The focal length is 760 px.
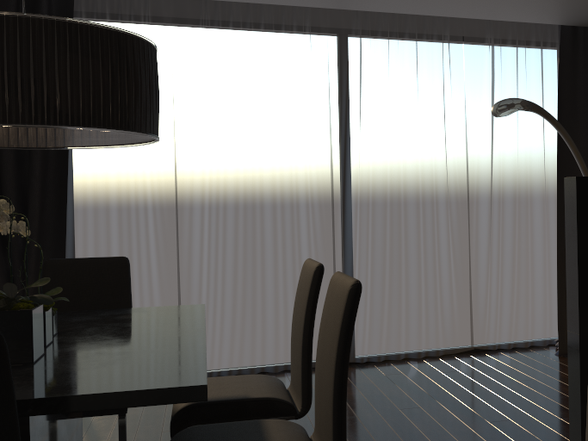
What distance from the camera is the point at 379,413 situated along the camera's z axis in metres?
4.30

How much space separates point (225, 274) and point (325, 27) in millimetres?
1925

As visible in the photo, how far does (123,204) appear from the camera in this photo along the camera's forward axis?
17.3 ft

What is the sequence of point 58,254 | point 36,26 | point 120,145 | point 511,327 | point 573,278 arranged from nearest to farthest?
point 36,26 < point 573,278 < point 120,145 < point 58,254 < point 511,327

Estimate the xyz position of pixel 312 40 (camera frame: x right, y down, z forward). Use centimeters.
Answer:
(14, -131, 553)

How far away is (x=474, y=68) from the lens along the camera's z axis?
19.0 feet

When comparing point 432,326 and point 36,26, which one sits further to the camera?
point 432,326

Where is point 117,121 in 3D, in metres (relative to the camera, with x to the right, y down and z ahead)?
(-0.51, -0.29, 2.34)

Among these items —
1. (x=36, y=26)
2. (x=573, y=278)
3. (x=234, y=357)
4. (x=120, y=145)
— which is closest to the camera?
(x=36, y=26)

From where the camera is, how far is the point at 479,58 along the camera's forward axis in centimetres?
583

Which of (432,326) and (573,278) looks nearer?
(573,278)

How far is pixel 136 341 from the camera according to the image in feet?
8.29

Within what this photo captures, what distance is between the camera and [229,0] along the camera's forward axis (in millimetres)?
4906

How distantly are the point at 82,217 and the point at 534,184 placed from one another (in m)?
3.39

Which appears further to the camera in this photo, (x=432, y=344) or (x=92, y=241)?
(x=432, y=344)

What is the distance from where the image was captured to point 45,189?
5.05 metres

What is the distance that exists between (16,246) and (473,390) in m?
2.97

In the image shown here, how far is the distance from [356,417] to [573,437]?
1.68m

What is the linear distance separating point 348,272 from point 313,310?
9.08 ft

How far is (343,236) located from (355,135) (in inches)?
29.5

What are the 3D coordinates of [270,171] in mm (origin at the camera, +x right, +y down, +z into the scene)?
(-157, -344, 5432)

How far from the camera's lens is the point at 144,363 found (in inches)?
84.7

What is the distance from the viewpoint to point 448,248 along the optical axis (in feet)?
18.8
